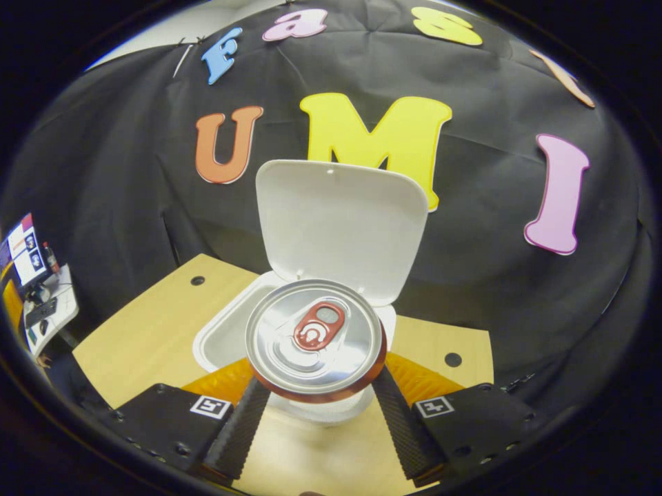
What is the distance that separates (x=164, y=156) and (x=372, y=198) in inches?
38.53

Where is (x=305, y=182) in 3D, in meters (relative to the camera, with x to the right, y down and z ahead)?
(-0.026, -0.077, 0.222)

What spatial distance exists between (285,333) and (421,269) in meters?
0.475

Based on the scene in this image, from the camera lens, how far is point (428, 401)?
6.0cm

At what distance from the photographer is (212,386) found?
0.076 meters

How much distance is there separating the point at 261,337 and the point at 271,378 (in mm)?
23

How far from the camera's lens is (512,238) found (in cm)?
36.8

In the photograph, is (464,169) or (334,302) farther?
(464,169)

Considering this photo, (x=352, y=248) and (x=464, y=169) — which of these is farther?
(x=464, y=169)

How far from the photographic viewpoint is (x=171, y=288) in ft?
2.028

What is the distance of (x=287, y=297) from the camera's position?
107mm

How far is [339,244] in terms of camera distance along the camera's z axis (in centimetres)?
25.5

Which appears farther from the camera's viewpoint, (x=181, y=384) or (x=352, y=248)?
(x=181, y=384)

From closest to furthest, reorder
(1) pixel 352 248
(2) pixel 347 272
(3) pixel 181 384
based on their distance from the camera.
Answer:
(1) pixel 352 248
(2) pixel 347 272
(3) pixel 181 384

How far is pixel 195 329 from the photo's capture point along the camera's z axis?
49.1 centimetres

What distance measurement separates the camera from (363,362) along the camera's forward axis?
0.086m

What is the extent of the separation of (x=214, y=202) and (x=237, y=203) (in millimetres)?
120

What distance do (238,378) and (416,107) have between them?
54.9cm

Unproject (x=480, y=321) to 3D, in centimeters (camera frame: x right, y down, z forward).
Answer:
(44.6, 23.8, 50.8)

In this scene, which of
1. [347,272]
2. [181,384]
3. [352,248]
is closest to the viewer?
[352,248]

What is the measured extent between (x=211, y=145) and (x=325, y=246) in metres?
0.654

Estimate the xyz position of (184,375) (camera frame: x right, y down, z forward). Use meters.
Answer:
(-0.349, 0.342, 0.354)

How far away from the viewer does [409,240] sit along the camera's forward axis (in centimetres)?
21.6
